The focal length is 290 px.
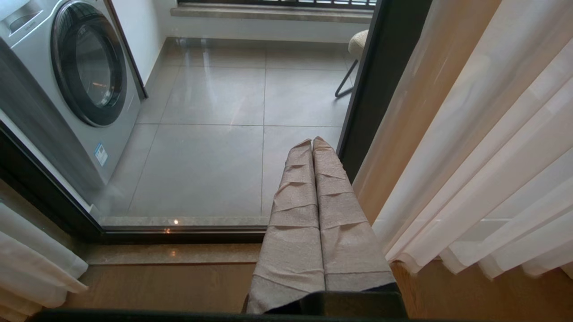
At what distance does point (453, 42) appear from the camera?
387mm

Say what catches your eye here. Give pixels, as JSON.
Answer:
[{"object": "dark door post", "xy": [385, 67]}]
